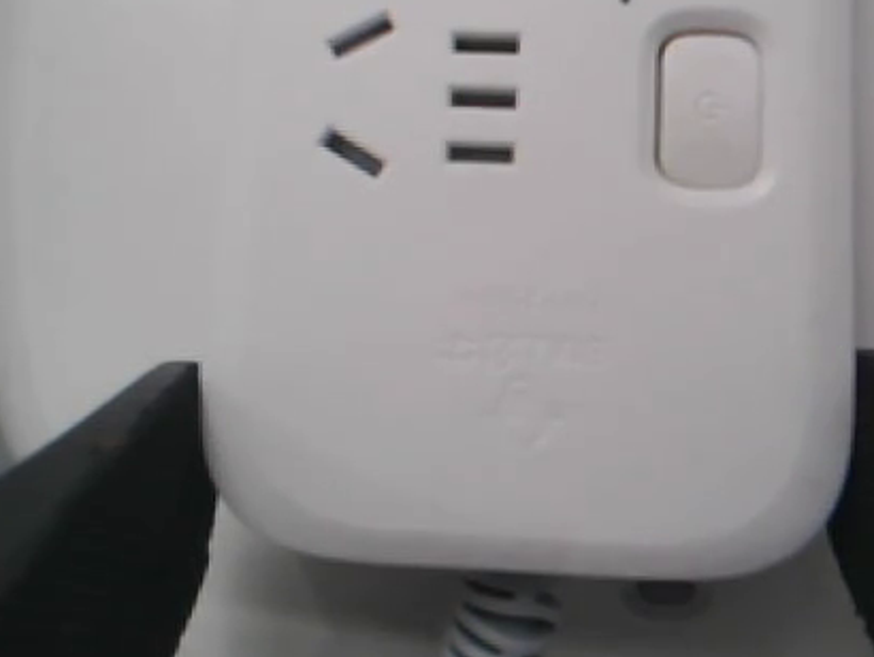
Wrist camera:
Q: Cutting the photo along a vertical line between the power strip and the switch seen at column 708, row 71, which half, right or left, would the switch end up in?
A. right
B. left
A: A
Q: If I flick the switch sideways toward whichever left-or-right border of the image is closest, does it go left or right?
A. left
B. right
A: B
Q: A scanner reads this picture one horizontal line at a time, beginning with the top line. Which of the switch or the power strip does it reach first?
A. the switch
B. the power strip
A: A
